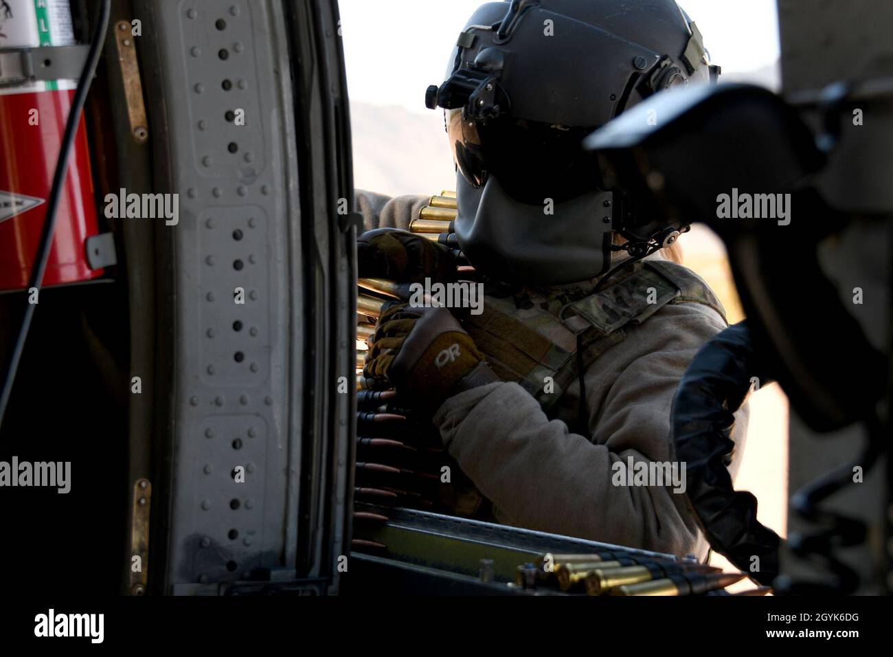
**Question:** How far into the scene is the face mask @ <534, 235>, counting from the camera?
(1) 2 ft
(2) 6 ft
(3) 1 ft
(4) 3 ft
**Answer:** 2

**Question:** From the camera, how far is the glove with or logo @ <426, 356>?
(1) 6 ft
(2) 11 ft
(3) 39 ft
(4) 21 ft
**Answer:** 1

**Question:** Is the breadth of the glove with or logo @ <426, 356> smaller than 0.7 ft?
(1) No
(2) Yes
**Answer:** 2

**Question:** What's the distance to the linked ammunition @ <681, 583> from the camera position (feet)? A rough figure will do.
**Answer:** 4 ft.

